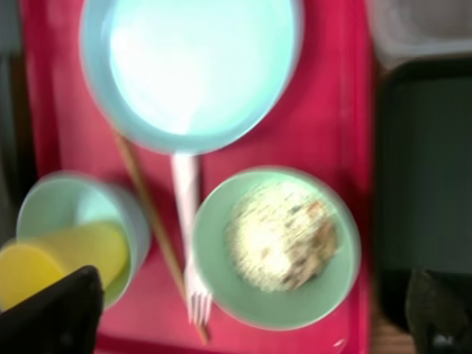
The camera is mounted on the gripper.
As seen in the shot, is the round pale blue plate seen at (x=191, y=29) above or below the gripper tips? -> The round pale blue plate seen at (x=191, y=29) appears above the gripper tips in the shot.
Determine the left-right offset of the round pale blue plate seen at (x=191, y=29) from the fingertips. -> Probably 0.053 m to the left.
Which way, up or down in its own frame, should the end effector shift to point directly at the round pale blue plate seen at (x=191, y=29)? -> It's up in the gripper's frame.
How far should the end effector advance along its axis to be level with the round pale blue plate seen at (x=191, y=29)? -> Close to 0.243 m.
